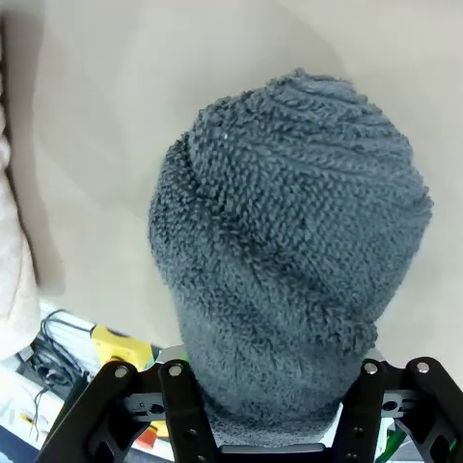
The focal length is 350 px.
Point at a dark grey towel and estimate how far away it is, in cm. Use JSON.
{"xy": [289, 250], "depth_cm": 8.3}
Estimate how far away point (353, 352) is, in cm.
9.2
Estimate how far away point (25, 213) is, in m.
0.184
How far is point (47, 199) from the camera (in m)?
0.174
